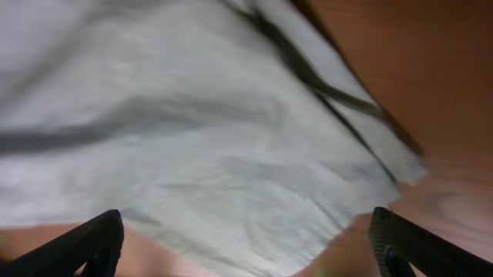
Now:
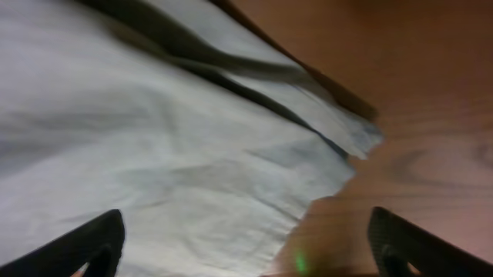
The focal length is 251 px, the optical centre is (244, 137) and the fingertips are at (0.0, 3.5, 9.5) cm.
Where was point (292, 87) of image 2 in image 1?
[370, 119]
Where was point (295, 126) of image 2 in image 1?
[364, 148]
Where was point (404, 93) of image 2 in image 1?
[450, 141]
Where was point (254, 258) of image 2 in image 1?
[298, 254]
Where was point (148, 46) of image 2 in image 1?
[293, 69]
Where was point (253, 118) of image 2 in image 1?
[335, 136]
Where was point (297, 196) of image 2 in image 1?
[347, 207]
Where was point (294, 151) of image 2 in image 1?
[356, 169]
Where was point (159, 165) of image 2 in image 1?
[251, 157]
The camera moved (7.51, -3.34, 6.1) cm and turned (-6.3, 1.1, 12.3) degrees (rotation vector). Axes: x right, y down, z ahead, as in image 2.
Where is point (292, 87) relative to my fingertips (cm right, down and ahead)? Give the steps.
Match in image 1: (370, 119)
Lens distortion: small
With the camera's turn undone = (370, 119) rotated by (6.3, -1.1, -12.3) degrees = (357, 65)
Disparity in x = 357 − 292 = 65 px
Pixels from centre = 357 − 244 = 113 px
Depth = (focal length × move right − pixels from centre × move ahead) ÷ disparity = (251 × 7.51 − 113 × 6.1) ÷ 65 = (1885.01 − 689.3) ÷ 65 = 1195.71 ÷ 65 = 18.4 cm
Right of the camera = (x − centre x) × depth ÷ focal length = (292 − 244) × 18.4 ÷ 251 = 3.5 cm
Down from the camera = (y − centre y) × depth ÷ focal length = (87 − 137) × 18.4 ÷ 251 = -3.7 cm
Offset = (right, down, depth) − fingertips = (3.5, -3.7, 18.4) − (0.0, 3.5, 9.5) = (3.5, -7.2, 8.9) cm
Would closing now pinch that exact spot? no
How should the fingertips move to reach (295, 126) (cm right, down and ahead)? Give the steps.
Match in image 1: (364, 148)
Lens distortion: small
With the camera's turn undone = (364, 148) rotated by (6.3, -1.1, -12.3) degrees = (356, 95)
Disparity in x = 356 − 295 = 61 px
Pixels from centre = 356 − 244 = 112 px
Depth = (focal length × move right − pixels from centre × move ahead) ÷ disparity = (251 × 7.51 − 112 × 6.1) ÷ 61 = (1885.01 − 683.2) ÷ 61 = 1201.81 ÷ 61 = 19.7 cm
Right of the camera = (x − centre x) × depth ÷ focal length = (295 − 244) × 19.7 ÷ 251 = 4.0 cm
Down from the camera = (y − centre y) × depth ÷ focal length = (126 − 137) × 19.7 ÷ 251 = -0.9 cm
Offset = (right, down, depth) − fingertips = (4.0, -0.9, 19.7) − (0.0, 3.5, 9.5) = (4.0, -4.4, 10.2) cm
Would closing now pinch that exact spot? no
